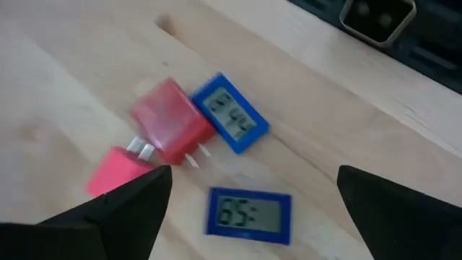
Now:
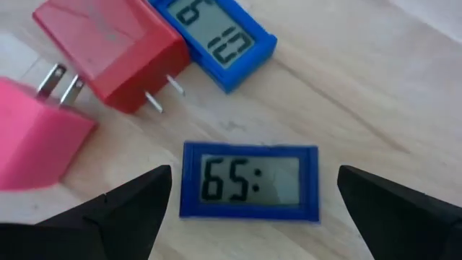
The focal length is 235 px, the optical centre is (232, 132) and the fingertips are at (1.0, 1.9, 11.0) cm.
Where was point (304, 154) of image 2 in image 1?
[282, 199]
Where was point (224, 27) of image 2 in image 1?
[236, 113]
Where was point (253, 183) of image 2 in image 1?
[249, 215]
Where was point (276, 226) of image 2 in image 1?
[265, 244]
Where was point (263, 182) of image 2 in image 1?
[256, 216]
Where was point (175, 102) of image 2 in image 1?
[206, 159]
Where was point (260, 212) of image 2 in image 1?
[254, 235]
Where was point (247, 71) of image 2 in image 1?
[251, 141]
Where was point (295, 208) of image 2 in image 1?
[275, 234]
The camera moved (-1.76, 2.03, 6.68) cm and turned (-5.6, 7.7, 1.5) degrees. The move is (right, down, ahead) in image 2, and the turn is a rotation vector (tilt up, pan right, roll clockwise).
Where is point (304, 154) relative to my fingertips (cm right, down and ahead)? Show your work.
Same point in image 1: (282, 199)
Lens distortion: small
Without the rotation = (282, 199) rotated by (5.6, -7.7, -1.5) degrees = (250, 173)
Parallax in x = 250 - 304 = -54 px
Pixels from centre = 250 - 232 = 18 px
Depth = (focal length * move right - pixels from centre * move ahead) / parallax = (235 * (-1.76) - 18 * 6.68) / (-54) = (-413.6 - 120.24) / (-54) = -533.84 / (-54) = 9.9 cm
Right of the camera = (x - centre x) * depth / focal length = (304 - 232) * 9.9 / 235 = 3.0 cm
Down from the camera = (y - centre y) * depth / focal length = (154 - 132) * 9.9 / 235 = 0.9 cm
Offset = (right, down, depth) - fingertips = (3.0, 0.9, 9.9) - (1.0, 1.9, 11.0) = (2.0, -1.0, -1.1) cm
Between the fingers? maybe
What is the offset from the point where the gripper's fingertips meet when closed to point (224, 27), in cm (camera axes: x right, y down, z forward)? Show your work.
Same point in image 1: (236, 113)
Lens distortion: small
Without the rotation = (236, 113) rotated by (5.6, -7.7, -1.5) degrees = (203, 90)
Parallax in y = 90 - 27 = 63 px
Pixels from centre = 90 - 132 = -42 px
Depth = (focal length * move down - pixels from centre * move ahead) / parallax = (235 * 2.03 - (-42) * 6.68) / 63 = (477.05 - (-280.56)) / 63 = 757.61 / 63 = 12.0 cm
Right of the camera = (x - centre x) * depth / focal length = (224 - 232) * 12.0 / 235 = -0.4 cm
Down from the camera = (y - centre y) * depth / focal length = (27 - 132) * 12.0 / 235 = -5.4 cm
Offset = (right, down, depth) - fingertips = (-0.4, -5.4, 12.0) - (1.0, 1.9, 11.0) = (-1.4, -7.3, 1.0) cm
Between the fingers? no
